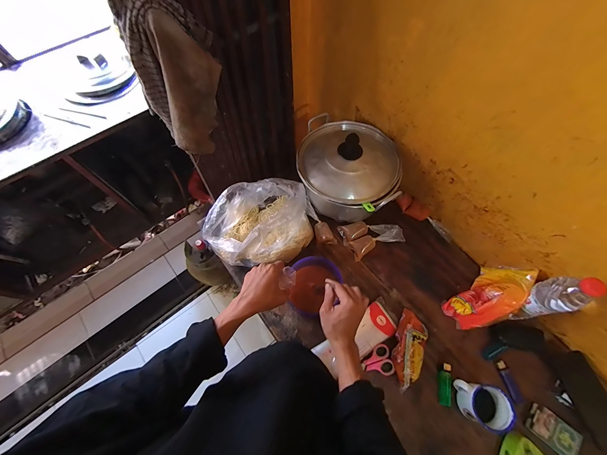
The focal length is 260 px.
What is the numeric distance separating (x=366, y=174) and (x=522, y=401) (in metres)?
0.59

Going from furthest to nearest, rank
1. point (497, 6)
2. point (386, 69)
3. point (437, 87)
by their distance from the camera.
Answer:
point (386, 69) > point (437, 87) > point (497, 6)

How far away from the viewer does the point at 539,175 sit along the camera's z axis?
45.4 cm

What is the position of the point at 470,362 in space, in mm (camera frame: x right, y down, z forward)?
(372, 301, 589)

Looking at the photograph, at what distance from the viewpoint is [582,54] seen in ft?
1.08

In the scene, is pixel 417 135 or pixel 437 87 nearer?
pixel 437 87

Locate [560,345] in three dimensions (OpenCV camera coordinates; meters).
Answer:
(0.577, 0.265, 0.594)

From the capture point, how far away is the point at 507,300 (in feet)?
1.84

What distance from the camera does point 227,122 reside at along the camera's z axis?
727mm

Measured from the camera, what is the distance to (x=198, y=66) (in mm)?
469

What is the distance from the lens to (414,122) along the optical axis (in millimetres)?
601

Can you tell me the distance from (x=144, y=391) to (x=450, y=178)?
0.70 metres

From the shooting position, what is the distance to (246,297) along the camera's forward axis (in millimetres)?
460

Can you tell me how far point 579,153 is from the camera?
39.0 centimetres

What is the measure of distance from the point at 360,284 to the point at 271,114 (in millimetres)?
567

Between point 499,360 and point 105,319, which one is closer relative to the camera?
point 499,360

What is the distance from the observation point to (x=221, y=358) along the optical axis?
42.1 cm

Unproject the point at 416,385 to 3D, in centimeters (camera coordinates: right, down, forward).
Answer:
(24.1, 33.6, 56.3)

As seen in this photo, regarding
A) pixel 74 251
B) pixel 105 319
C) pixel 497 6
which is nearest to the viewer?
pixel 497 6

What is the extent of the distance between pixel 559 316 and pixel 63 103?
1939 millimetres

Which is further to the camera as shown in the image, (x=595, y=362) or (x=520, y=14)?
(x=595, y=362)

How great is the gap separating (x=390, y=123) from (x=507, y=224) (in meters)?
0.35

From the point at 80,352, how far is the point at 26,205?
92.4cm
